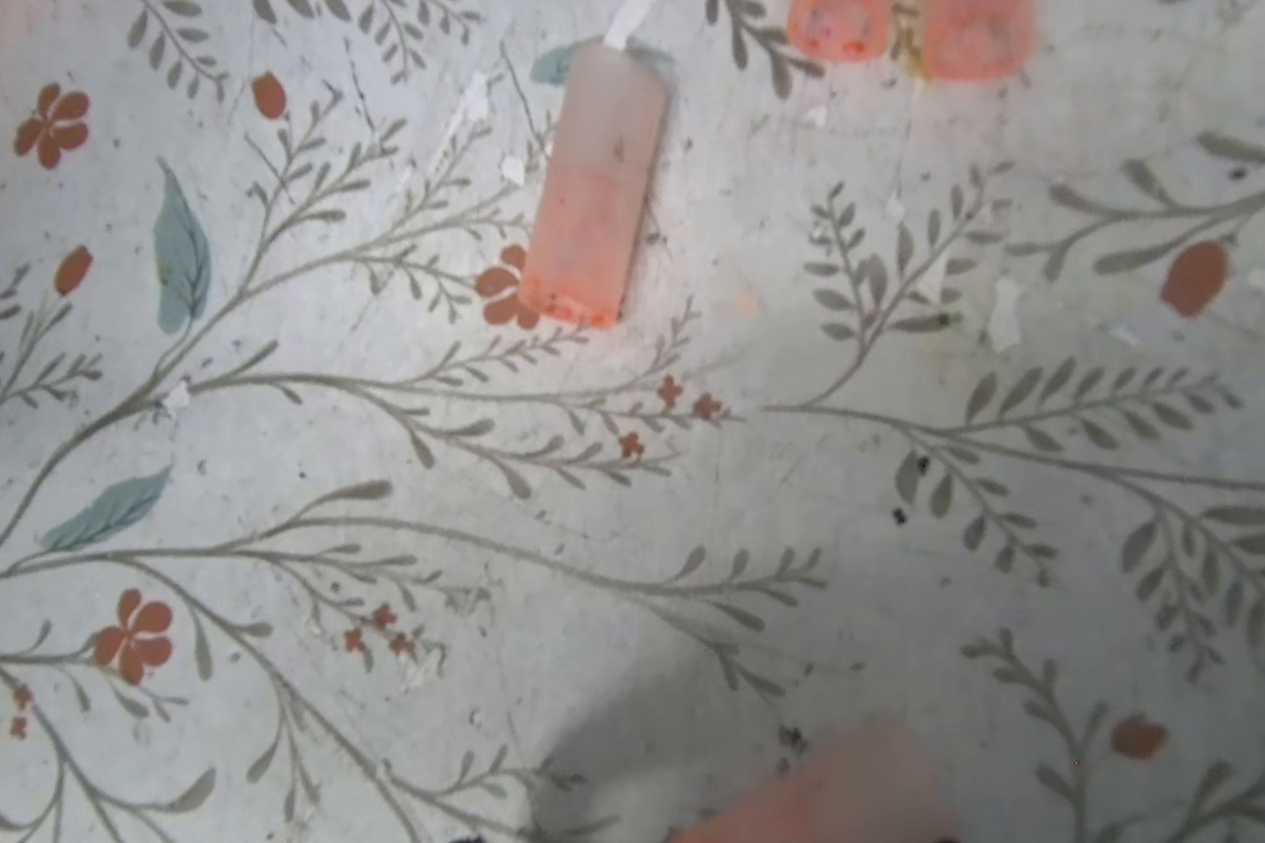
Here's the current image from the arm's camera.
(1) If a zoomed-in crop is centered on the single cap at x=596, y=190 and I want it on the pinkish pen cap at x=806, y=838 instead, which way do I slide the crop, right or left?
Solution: right
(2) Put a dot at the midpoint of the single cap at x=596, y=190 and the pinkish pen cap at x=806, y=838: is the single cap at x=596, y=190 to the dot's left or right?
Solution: left
